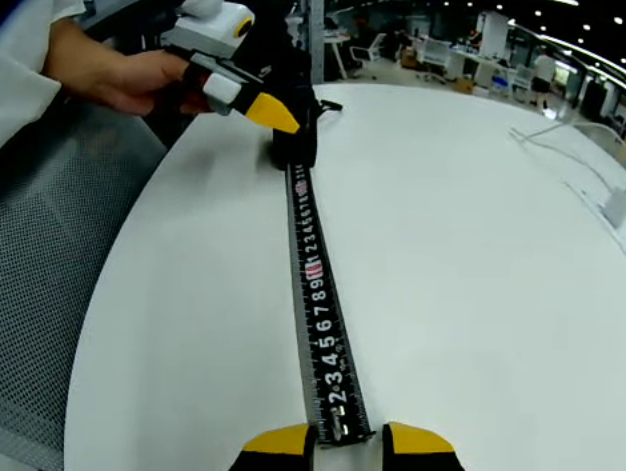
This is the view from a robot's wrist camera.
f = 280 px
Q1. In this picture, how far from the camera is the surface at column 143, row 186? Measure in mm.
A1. 350mm

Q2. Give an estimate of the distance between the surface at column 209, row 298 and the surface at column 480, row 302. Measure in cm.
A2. 17.9cm

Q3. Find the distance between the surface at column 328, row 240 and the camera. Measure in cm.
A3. 21.3cm

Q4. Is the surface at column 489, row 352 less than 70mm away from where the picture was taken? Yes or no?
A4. No

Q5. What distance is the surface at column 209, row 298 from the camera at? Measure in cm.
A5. 17.9cm

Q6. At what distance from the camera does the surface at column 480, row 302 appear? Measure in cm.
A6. 15.4cm

